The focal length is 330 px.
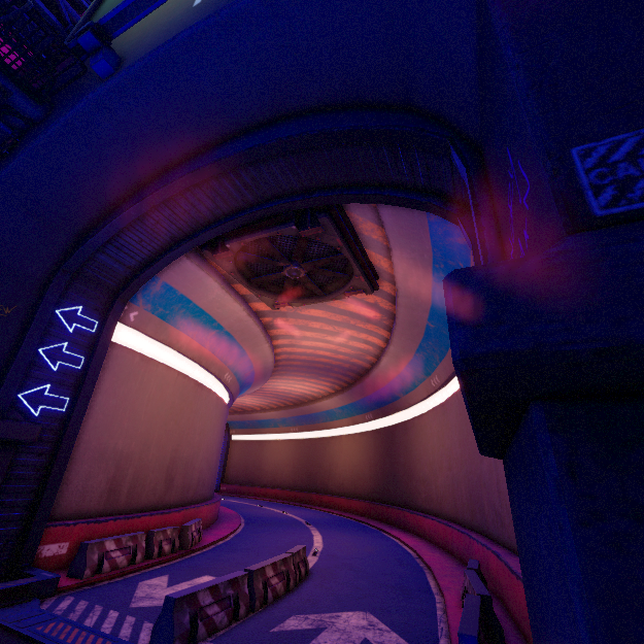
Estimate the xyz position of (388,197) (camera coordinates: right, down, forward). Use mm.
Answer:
(1849, -3452, 9113)

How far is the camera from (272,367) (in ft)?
87.8

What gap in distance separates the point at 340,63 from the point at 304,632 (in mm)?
12658

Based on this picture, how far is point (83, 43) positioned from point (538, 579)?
41.9ft

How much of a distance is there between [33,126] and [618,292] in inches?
561

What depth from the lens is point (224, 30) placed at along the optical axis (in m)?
7.21

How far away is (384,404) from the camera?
29843 mm

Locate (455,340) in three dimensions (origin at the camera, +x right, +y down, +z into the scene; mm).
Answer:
(550, 76, 1360)

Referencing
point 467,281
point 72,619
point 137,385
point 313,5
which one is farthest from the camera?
point 137,385

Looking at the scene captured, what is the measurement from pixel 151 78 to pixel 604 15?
9.48 meters

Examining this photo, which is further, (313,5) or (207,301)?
(207,301)

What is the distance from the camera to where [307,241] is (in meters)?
12.6

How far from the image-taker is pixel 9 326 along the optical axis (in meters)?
9.91

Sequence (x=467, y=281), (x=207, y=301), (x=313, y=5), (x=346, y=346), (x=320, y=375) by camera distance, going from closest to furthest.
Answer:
(x=467, y=281), (x=313, y=5), (x=207, y=301), (x=346, y=346), (x=320, y=375)

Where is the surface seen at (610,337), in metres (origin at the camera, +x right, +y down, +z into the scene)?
(0.99, 0.05, 1.14)

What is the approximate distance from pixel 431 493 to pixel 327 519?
10.7m

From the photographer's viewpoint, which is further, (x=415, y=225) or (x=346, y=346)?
(x=346, y=346)

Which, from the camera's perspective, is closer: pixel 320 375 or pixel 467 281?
pixel 467 281

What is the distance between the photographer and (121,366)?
1363cm

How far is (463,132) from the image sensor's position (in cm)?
594

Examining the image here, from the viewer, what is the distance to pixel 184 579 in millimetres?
10663

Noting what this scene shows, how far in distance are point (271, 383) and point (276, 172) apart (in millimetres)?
28192

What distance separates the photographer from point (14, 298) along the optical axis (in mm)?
10103
